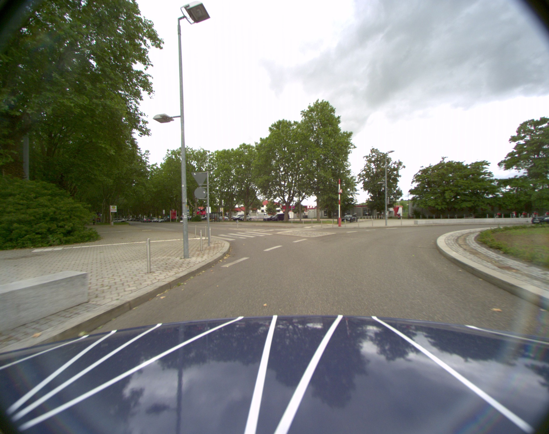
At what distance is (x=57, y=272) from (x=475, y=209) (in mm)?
49525

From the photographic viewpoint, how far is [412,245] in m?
10.1

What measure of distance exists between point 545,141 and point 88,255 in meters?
51.4

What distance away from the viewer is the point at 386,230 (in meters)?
19.3

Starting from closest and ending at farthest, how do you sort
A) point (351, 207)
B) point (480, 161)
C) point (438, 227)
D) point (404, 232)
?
point (404, 232), point (438, 227), point (480, 161), point (351, 207)

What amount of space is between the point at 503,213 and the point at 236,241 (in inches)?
1871

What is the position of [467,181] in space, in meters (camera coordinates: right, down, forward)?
(32.40, -6.43, 32.53)

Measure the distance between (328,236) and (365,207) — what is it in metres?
42.1

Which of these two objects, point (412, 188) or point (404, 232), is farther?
point (412, 188)

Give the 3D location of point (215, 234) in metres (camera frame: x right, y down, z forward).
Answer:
(-5.65, 1.44, 18.28)

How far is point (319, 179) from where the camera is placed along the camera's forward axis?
28852 mm

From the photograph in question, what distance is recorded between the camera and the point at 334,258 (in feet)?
25.2

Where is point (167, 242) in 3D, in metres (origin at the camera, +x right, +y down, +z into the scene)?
(-7.02, 1.50, 12.51)

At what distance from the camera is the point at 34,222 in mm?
9923

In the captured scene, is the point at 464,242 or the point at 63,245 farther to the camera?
the point at 63,245

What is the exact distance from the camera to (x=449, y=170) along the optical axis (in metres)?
33.7

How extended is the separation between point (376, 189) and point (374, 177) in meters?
3.10

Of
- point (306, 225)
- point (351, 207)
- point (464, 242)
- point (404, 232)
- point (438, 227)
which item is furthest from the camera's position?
point (351, 207)

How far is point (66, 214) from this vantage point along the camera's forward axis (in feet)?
37.6

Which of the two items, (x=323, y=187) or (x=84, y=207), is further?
(x=323, y=187)

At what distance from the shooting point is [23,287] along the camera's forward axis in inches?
179

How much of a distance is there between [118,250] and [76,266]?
3.48m

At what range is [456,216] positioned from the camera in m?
33.7
